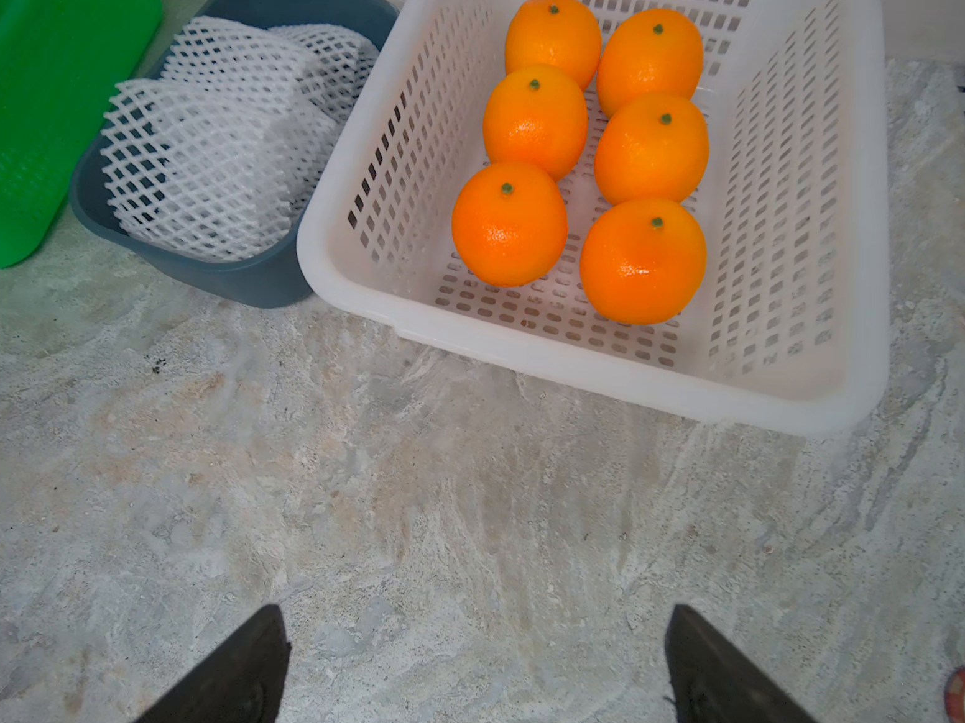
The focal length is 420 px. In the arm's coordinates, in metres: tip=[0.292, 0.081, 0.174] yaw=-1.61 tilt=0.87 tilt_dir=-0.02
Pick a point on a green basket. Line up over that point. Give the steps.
Green basket: pixel (9, 63)
Going straight down, the gripper lands at: (478, 595)
Gap right in the image ≈ -0.316 m
Gap up in the image ≈ 0.308 m
Image right, in the arm's axes = (cos(yaw), sin(yaw)) = (cos(-1.61), sin(-1.61)) = (-0.039, -0.999)
Image up, in the arm's axes = (-sin(yaw), cos(yaw)) = (0.999, -0.039)
Move = gap right × image right + gap up × image up = -0.316 × (-0.039, -0.999) + 0.308 × (0.999, -0.039) = (0.320, 0.304) m
Target = tip + move = (0.292, 0.081) + (0.320, 0.304) = (0.612, 0.385) m
Distance to move = √(0.320² + 0.304²) = 0.441 m
Already lined up (within 0.02 m)? 0.441 ≥ 0.02, so no
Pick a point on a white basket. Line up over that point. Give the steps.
White basket: pixel (771, 353)
Going straight down, the gripper lands at: (478, 595)
Gap right in the image ≈ 0.159 m
Gap up in the image ≈ 0.113 m
Image right, in the arm's axes = (cos(yaw), sin(yaw)) = (cos(-1.61), sin(-1.61)) = (-0.039, -0.999)
Image up, in the arm's axes = (-sin(yaw), cos(yaw)) = (0.999, -0.039)
Move = gap right × image right + gap up × image up = 0.159 × (-0.039, -0.999) + 0.113 × (0.999, -0.039) = (0.107, -0.163) m
Target = tip + move = (0.292, 0.081) + (0.107, -0.163) = (0.399, -0.082) m
Distance to move = √(0.107² + (-0.163)²) = 0.195 m
Already lined up (within 0.02 m)? 0.195 ≥ 0.02, so no
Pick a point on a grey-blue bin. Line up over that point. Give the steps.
Grey-blue bin: pixel (262, 281)
Going straight down, the gripper lands at: (478, 595)
Gap right in the image ≈ -0.137 m
Gap up in the image ≈ 0.171 m
Image right, in the arm's axes = (cos(yaw), sin(yaw)) = (cos(-1.61), sin(-1.61)) = (-0.039, -0.999)
Image up, in the arm's axes = (-sin(yaw), cos(yaw)) = (0.999, -0.039)
Move = gap right × image right + gap up × image up = -0.137 × (-0.039, -0.999) + 0.171 × (0.999, -0.039) = (0.176, 0.130) m
Target = tip + move = (0.292, 0.081) + (0.176, 0.130) = (0.468, 0.211) m
Distance to move = √(0.176² + 0.130²) = 0.219 m
Already lined up (within 0.02 m)? 0.219 ≥ 0.02, so no
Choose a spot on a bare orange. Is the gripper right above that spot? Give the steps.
Bare orange: pixel (643, 260)
Going straight down, the gripper lands at: (478, 595)
Gap right in the image ≈ 0.099 m
Gap up in the image ≈ 0.170 m
Image right, in the arm's axes = (cos(yaw), sin(yaw)) = (cos(-1.61), sin(-1.61)) = (-0.039, -0.999)
Image up, in the arm's axes = (-sin(yaw), cos(yaw)) = (0.999, -0.039)
Move = gap right × image right + gap up × image up = 0.099 × (-0.039, -0.999) + 0.170 × (0.999, -0.039) = (0.166, -0.106) m
Target = tip + move = (0.292, 0.081) + (0.166, -0.106) = (0.458, -0.025) m
Distance to move = √(0.166² + (-0.106)²) = 0.197 m
Lined up (within 0.02 m)? 0.197 ≥ 0.02, so no
